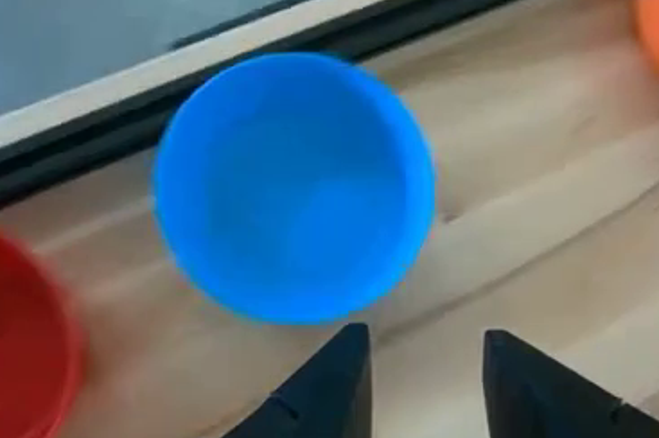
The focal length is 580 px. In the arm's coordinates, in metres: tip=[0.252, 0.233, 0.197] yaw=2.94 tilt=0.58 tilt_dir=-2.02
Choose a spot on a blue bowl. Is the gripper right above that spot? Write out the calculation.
Blue bowl: at (291, 183)
Going straight down, the gripper lands at: (345, 368)
Offset right in the image ≈ -0.028 m
Offset up in the image ≈ 0.089 m
Image right, in the arm's axes = (cos(yaw), sin(yaw)) = (cos(2.94), sin(2.94)) = (-0.980, 0.200)
Image up, in the arm's axes = (-sin(yaw), cos(yaw)) = (-0.200, -0.980)
Move = offset right · image right + offset up · image up = -0.028 · (-0.980, 0.200) + 0.089 · (-0.200, -0.980) = (0.010, -0.093) m
Goal = tip + move = (0.252, 0.233) + (0.010, -0.093) = (0.262, 0.140) m
Distance to move = √(0.010² + (-0.093)²) = 0.094 m
Lined up (within 0.02 m)? 0.094 ≥ 0.02, so no
